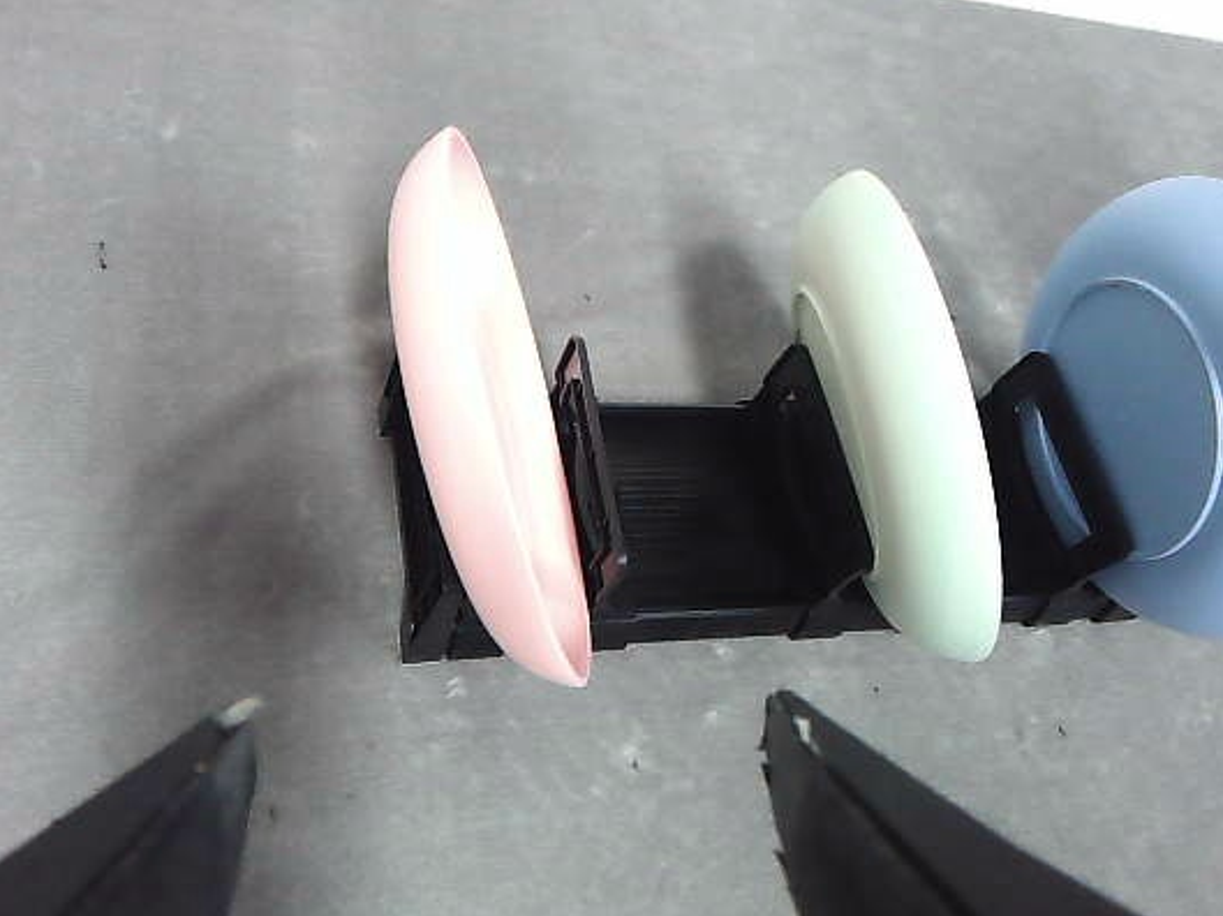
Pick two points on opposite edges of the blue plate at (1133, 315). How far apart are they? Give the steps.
Physical size ~ 18.2 cm
Edges: (1130, 193), (1130, 609)
Size in pixels = 609 - 193 = 416 px
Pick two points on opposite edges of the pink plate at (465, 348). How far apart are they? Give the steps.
Physical size ~ 16.7 cm
Edges: (420, 151), (541, 676)
Size in pixels = sqrt((541 - 420)**2 + (676 - 151)**2) = 539 px
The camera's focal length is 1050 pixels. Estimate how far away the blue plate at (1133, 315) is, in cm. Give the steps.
Distance = focal length * physical size / size in pixels = 1050 * 18.2 / 416 = 45.9 cm
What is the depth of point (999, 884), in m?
0.081
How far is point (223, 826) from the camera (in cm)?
10.9
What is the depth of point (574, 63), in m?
0.627
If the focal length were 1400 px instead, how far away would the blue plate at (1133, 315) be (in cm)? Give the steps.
Distance = focal length * physical size / size in pixels = 1400 * 18.2 / 416 = 61.2 cm
